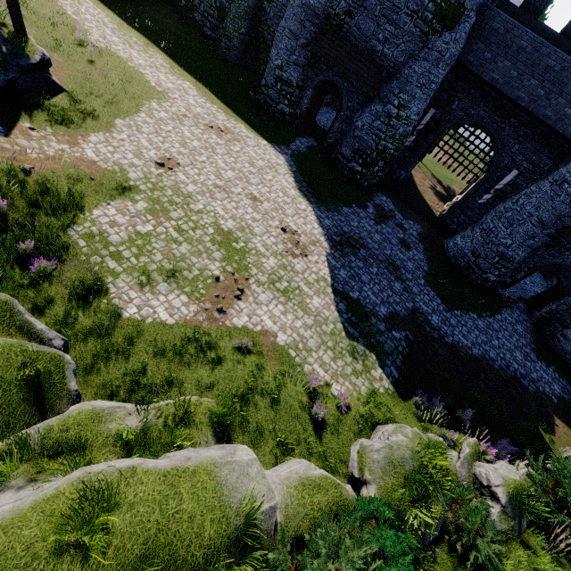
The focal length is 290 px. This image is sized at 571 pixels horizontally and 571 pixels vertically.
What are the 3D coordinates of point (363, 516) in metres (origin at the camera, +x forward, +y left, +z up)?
(6.77, -1.85, -5.47)

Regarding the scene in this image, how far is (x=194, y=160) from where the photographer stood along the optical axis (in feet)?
50.7

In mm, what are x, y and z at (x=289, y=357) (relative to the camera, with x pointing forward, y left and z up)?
(10977, -154, -2761)

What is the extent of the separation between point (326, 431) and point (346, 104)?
2107 centimetres

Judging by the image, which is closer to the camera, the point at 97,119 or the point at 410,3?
the point at 97,119

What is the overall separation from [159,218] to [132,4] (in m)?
25.2

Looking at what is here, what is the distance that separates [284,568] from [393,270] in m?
14.9

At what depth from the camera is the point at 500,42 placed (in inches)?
655

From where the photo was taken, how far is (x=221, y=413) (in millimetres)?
8414

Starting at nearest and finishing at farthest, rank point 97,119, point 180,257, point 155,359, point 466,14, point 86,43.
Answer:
1. point 155,359
2. point 180,257
3. point 97,119
4. point 466,14
5. point 86,43

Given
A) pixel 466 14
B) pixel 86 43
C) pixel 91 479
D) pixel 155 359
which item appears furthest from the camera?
pixel 86 43

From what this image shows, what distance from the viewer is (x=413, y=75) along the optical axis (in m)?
17.3

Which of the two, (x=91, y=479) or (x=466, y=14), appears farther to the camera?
(x=466, y=14)

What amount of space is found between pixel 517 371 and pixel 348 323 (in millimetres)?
11391

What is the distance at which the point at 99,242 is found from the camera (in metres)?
10.7

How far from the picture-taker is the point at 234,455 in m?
6.09

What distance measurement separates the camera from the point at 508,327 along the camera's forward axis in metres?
18.7

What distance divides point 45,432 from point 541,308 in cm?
2714

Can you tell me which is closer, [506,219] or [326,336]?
[326,336]

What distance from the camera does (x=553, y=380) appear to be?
1731cm

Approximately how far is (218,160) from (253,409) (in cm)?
1347

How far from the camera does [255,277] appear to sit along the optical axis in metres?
12.6

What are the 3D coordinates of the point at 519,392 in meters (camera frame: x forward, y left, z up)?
(15.45, -12.67, -5.77)
